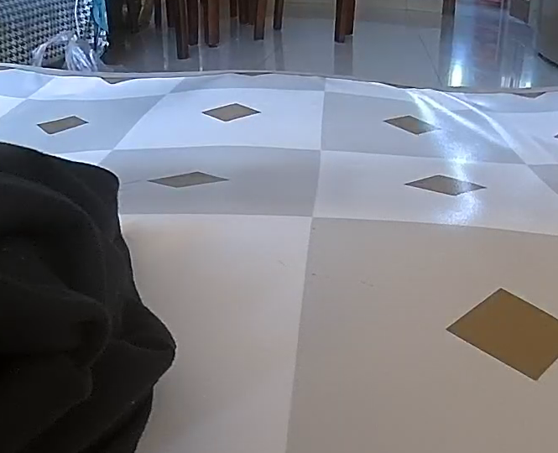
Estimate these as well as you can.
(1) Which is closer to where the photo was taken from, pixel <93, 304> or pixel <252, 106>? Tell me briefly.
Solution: Should be pixel <93, 304>.
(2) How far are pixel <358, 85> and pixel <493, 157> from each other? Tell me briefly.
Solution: About 250 mm, straight-line.
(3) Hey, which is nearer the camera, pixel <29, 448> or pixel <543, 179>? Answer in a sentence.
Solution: Pixel <29, 448> is closer to the camera.
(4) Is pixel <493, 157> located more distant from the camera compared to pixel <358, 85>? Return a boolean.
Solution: false
